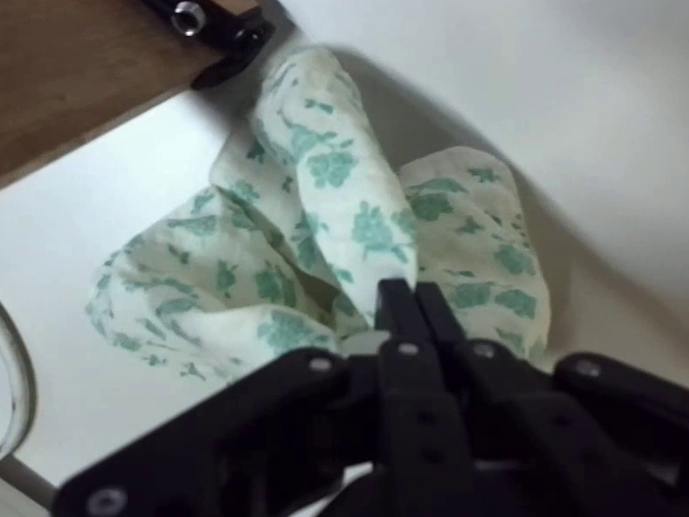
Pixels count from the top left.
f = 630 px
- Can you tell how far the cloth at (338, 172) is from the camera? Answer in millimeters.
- 181 mm
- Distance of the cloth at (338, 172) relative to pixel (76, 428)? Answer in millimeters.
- 232 mm
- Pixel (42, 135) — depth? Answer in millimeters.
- 168 mm
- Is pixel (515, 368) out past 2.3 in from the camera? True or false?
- true
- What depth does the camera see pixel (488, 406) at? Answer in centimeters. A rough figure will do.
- 11 cm
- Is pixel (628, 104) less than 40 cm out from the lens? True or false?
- true
